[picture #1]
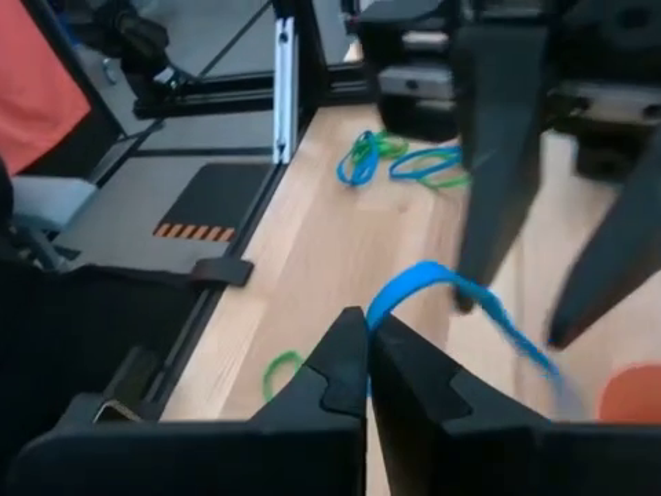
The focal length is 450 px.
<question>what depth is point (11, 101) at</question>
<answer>1880 mm</answer>
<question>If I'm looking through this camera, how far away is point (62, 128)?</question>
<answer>2113 mm</answer>
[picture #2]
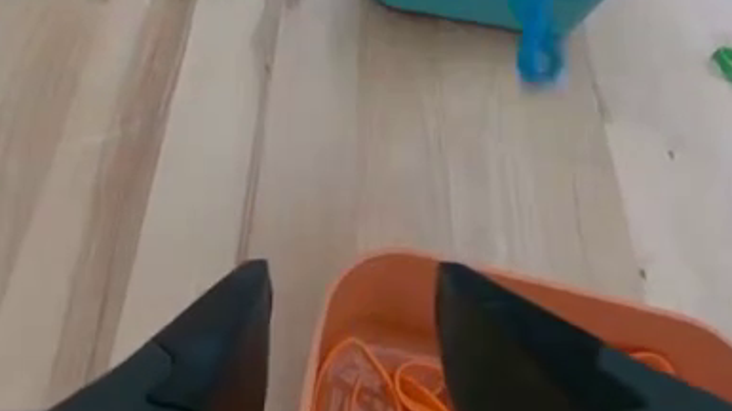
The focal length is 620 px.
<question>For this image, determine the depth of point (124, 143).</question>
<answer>275 mm</answer>
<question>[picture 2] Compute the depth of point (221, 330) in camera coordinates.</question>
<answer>75 mm</answer>
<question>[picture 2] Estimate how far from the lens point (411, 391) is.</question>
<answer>230 mm</answer>
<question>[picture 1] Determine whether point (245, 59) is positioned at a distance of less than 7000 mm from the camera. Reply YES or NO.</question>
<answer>YES</answer>
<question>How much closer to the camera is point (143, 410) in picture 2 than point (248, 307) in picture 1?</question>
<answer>296 mm</answer>
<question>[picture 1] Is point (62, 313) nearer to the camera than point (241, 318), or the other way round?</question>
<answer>Point (241, 318)</answer>
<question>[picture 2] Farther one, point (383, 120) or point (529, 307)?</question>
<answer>Point (383, 120)</answer>
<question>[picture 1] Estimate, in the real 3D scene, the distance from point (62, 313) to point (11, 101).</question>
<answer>1706 mm</answer>
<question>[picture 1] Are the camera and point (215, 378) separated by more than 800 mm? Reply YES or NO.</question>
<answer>NO</answer>
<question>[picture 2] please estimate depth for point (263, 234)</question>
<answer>270 mm</answer>
